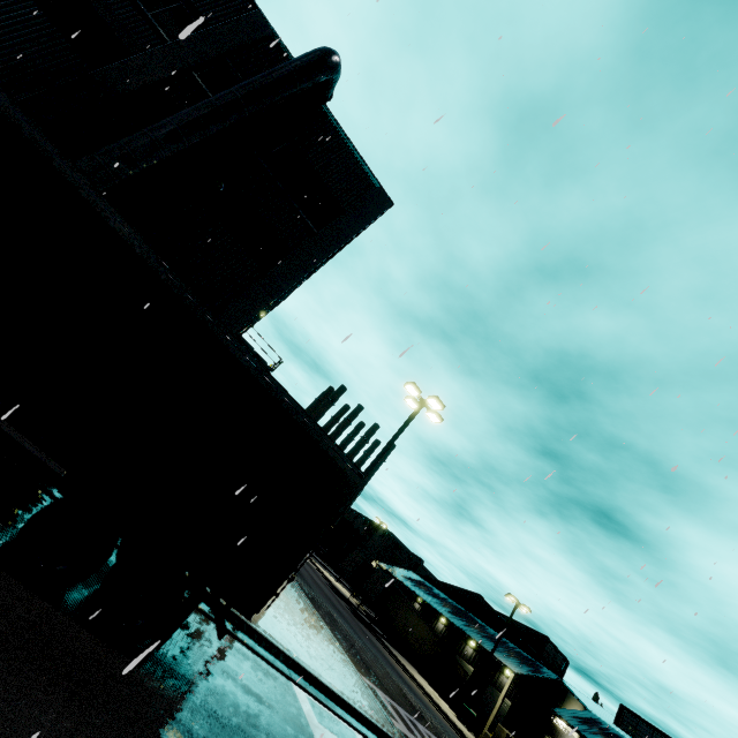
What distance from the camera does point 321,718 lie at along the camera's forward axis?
8.37 m

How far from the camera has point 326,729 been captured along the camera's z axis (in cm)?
814

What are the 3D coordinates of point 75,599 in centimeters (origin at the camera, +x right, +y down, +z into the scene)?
(-406, 318, 510)

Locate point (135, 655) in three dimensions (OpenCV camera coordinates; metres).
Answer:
(-3.23, 3.97, 5.11)

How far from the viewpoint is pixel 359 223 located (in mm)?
16141

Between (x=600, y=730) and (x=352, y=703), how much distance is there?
37.8 meters

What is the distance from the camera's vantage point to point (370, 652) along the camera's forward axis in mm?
23359

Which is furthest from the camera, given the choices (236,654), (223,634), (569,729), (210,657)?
(569,729)

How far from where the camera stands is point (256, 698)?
6809 millimetres

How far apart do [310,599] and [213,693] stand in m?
18.3

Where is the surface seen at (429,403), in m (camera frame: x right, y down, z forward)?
(2.74, 1.54, 16.69)

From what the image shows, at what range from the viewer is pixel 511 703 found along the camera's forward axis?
34875 mm

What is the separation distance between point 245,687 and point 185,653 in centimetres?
151

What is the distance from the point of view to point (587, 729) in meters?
31.5

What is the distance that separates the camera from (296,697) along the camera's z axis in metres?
8.31

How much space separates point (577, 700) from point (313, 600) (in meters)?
31.3

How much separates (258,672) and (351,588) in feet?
238

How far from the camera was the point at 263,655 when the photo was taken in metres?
8.55

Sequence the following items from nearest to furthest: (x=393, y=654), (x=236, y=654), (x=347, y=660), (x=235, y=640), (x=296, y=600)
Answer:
(x=236, y=654) → (x=235, y=640) → (x=347, y=660) → (x=296, y=600) → (x=393, y=654)

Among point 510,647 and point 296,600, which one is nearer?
point 296,600

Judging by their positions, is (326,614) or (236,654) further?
(326,614)

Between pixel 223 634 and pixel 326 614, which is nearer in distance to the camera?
pixel 223 634

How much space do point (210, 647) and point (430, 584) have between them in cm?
5178
